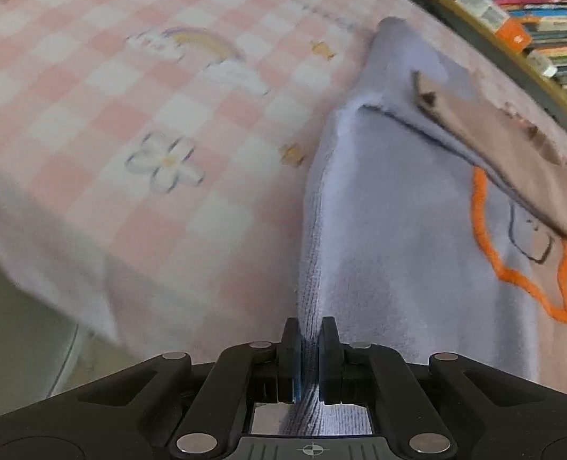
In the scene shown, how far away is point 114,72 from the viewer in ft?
0.703

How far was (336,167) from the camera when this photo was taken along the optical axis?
0.223 meters

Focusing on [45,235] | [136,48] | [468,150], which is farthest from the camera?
[468,150]

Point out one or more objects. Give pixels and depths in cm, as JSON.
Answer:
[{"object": "tablecloth", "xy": [111, 93], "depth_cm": 20.6}]

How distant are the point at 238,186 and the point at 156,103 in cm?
7.1

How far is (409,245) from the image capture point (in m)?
0.214

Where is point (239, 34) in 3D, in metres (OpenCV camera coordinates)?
(-0.037, -0.154, 0.285)

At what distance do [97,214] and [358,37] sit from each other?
317 millimetres

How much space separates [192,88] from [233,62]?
4.7 cm

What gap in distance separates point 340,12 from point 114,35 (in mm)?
256

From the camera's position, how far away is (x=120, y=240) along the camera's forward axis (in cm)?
16.6

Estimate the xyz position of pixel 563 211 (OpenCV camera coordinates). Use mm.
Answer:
(279, -19, 326)

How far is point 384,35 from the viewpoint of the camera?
1.188ft

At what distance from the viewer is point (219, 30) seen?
0.278 m

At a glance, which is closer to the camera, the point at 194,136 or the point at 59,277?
the point at 59,277

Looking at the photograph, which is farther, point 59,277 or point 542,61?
point 542,61

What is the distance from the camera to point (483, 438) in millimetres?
55

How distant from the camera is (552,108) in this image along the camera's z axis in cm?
61.3
